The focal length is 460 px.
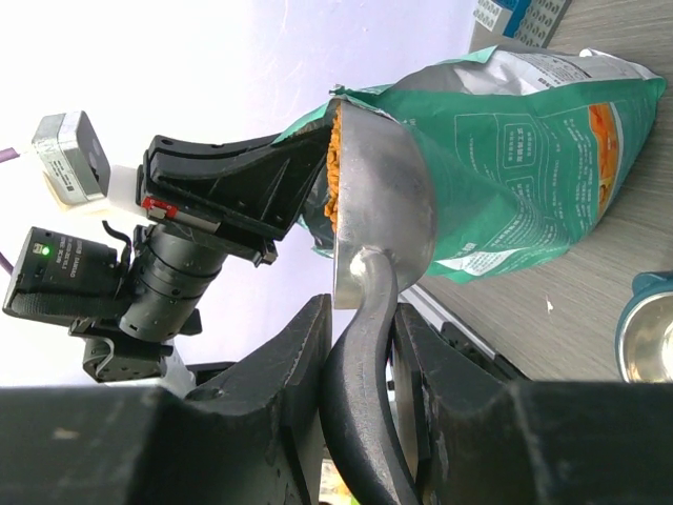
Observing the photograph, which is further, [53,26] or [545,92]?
[53,26]

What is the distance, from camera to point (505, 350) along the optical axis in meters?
0.61

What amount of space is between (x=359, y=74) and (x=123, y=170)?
1.882ft

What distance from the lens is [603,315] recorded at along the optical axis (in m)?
0.47

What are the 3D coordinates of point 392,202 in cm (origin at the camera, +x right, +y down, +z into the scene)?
(2.1, -1.8, 16.4)

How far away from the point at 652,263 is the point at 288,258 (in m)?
0.59

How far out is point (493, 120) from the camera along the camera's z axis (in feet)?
0.95

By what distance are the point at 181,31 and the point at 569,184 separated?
0.61 meters

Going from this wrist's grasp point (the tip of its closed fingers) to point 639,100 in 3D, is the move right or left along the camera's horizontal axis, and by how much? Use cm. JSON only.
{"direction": "right", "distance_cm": 26.3}

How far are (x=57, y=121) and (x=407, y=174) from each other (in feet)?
0.71

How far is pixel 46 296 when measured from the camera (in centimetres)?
31.5

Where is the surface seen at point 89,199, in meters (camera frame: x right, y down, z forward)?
(-0.143, -0.031, 0.275)

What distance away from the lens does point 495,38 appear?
67.2 centimetres

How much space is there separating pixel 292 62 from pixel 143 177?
523 millimetres

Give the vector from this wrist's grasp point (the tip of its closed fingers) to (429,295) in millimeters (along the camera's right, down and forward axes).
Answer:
(161, 60, 665)

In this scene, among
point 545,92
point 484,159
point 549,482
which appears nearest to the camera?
point 549,482

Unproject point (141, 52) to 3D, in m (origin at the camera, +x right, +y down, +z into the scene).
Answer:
(-0.283, -0.293, 0.683)

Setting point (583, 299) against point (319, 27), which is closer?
point (583, 299)

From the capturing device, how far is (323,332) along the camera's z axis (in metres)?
0.12

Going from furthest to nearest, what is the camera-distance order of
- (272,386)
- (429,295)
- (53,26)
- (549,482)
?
(429,295)
(53,26)
(272,386)
(549,482)

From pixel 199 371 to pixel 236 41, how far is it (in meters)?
0.50

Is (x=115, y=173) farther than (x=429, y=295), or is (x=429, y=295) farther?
(x=429, y=295)

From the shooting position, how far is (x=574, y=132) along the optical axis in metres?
0.32

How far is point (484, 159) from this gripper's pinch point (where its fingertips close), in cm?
18.0

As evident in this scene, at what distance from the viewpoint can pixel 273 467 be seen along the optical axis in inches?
2.43

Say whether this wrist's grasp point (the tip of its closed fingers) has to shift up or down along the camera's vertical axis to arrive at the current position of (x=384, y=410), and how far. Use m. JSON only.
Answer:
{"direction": "down", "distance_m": 0.017}

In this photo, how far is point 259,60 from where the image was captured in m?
0.73
